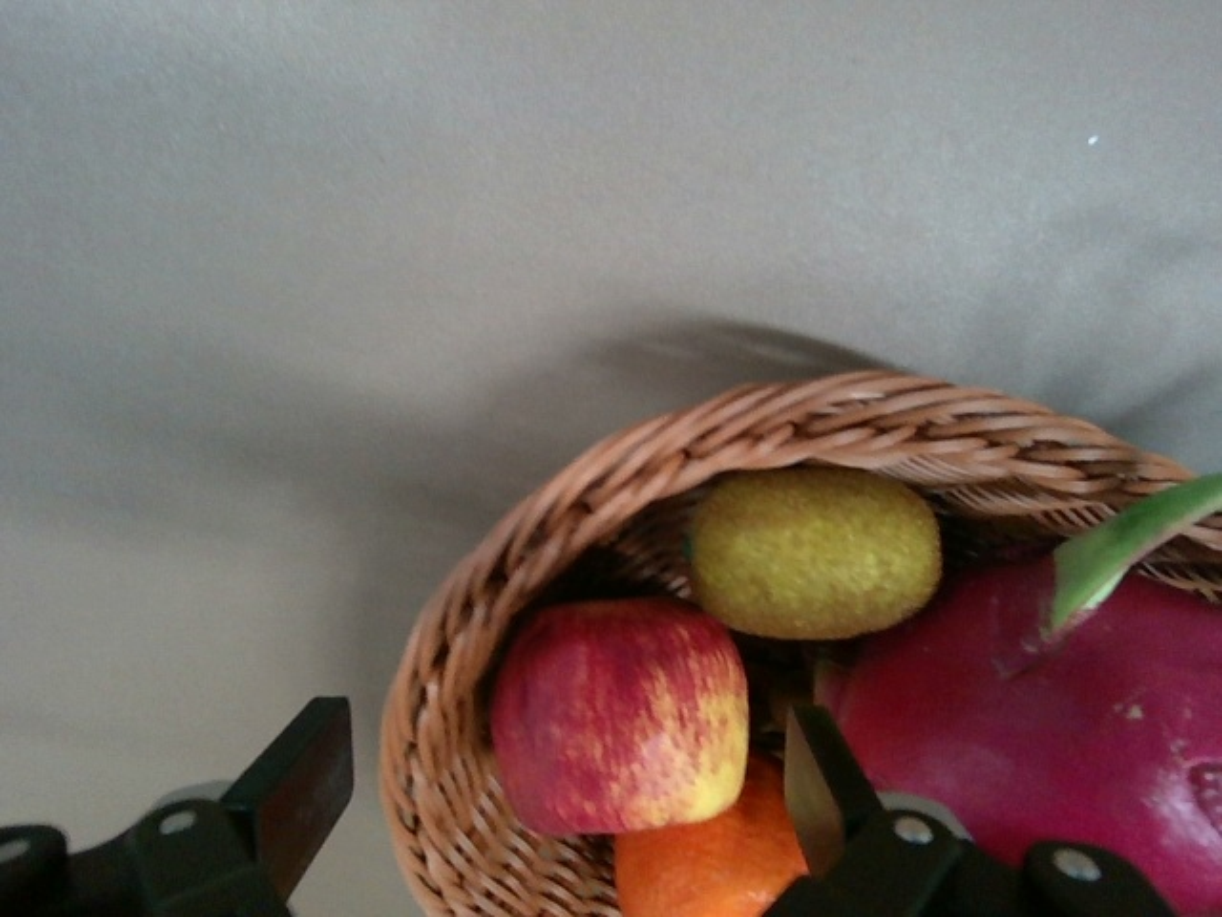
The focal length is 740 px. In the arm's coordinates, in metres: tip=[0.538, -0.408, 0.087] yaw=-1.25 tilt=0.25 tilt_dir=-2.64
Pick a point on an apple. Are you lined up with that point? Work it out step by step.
Apple: pixel (617, 711)
Where the gripper would land: (571, 696)
Offset right in the image ~ 0.011 m
Offset up in the image ~ -0.003 m
Image right, in the arm's axes = (cos(yaw), sin(yaw)) = (cos(-1.25), sin(-1.25)) = (0.315, -0.949)
Image up, in the arm's axes = (-sin(yaw), cos(yaw)) = (0.949, 0.315)
Move = offset right * image right + offset up * image up = 0.011 * (0.315, -0.949) + (-0.003) * (0.949, 0.315) = (0.001, -0.011) m
New position = tip + move = (0.538, -0.408) + (0.001, -0.011) = (0.539, -0.419) m
Distance to move = sqrt(0.001**2 + (-0.011)**2) = 0.011 m
Lined up (within 0.02 m)? 0.011 < 0.02, so yes
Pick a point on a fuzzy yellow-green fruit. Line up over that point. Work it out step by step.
Fuzzy yellow-green fruit: pixel (812, 553)
Where the gripper would land: (571, 696)
Offset right in the image ~ 0.059 m
Offset up in the image ~ 0.033 m
Image right, in the arm's axes = (cos(yaw), sin(yaw)) = (cos(-1.25), sin(-1.25)) = (0.315, -0.949)
Image up, in the arm's axes = (-sin(yaw), cos(yaw)) = (0.949, 0.315)
Move = offset right * image right + offset up * image up = 0.059 * (0.315, -0.949) + 0.033 * (0.949, 0.315) = (0.050, -0.046) m
New position = tip + move = (0.538, -0.408) + (0.050, -0.046) = (0.588, -0.454) m
Distance to move = sqrt(0.050**2 + (-0.046)**2) = 0.068 m
Lined up before the move (within 0.02 m)? 0.068 >= 0.02, so no
